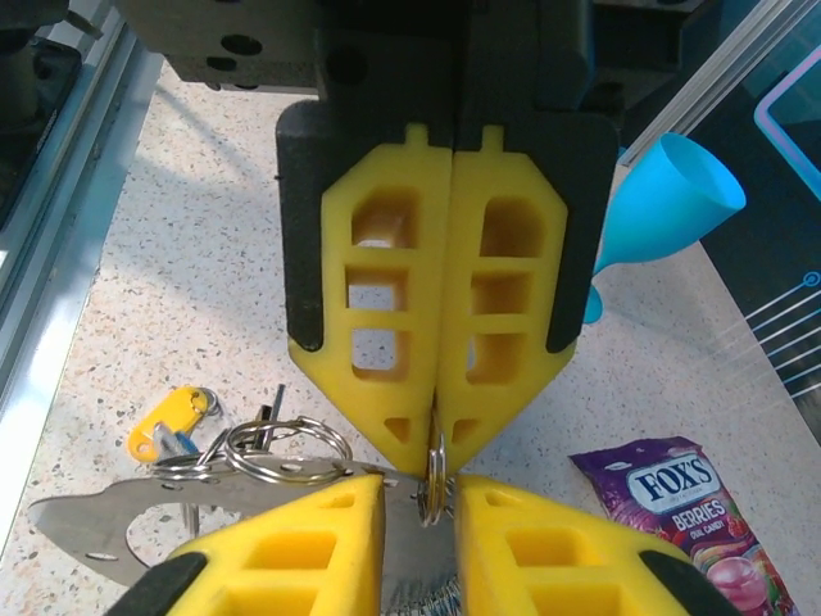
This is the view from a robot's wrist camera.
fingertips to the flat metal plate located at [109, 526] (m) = 0.09
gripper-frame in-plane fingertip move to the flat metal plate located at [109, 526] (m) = 0.08 to the left / 0.04 down
